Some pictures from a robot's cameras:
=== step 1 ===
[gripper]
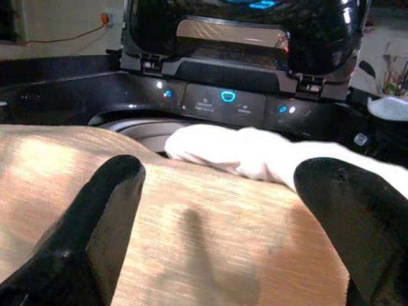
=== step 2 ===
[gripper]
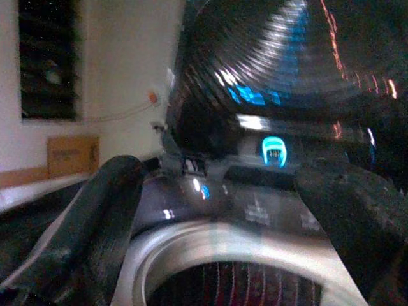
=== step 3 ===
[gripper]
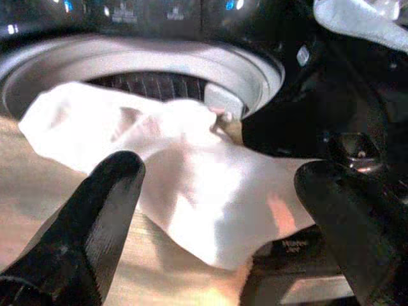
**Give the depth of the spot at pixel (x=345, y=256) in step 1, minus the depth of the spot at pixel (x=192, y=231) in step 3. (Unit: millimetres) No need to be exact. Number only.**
-32

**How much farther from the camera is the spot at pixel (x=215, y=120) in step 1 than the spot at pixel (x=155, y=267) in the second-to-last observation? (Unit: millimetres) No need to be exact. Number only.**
171

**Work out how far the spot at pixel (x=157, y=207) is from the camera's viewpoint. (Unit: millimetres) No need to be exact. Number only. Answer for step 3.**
120

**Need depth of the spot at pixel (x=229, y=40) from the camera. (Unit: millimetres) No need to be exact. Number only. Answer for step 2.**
475

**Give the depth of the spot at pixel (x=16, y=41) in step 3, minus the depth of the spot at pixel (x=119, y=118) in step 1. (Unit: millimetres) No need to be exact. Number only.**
-114

